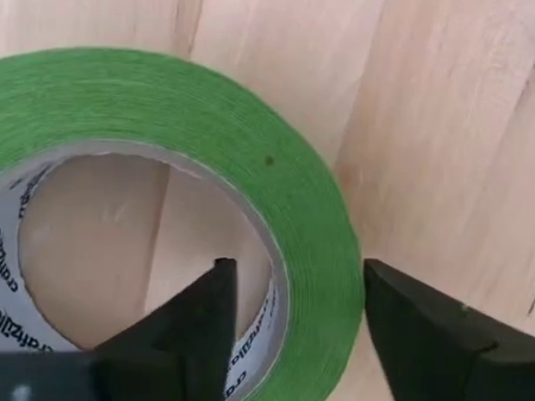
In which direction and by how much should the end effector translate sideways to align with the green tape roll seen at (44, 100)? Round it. left by 6 cm
